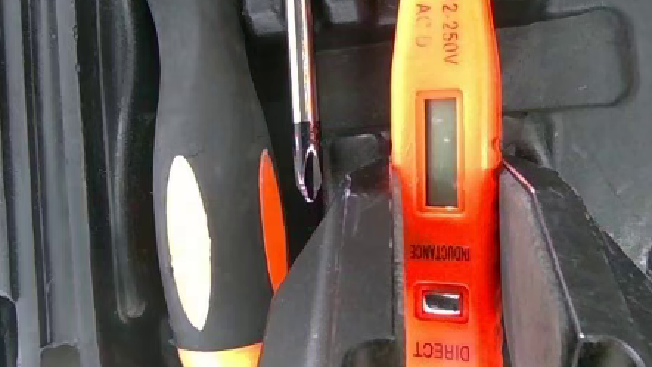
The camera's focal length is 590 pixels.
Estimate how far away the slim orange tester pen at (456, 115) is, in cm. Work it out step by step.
Real size ≈ 1.8 cm
Endpoints: (390, 115), (502, 115)
Size in the image = 502 − 390 = 112 px
Depth = focal length × real size / size in the image = 590 × 1.8 / 112 = 9.5 cm
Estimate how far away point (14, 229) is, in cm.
11.2
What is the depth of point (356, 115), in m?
0.122
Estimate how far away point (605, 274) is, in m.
0.066
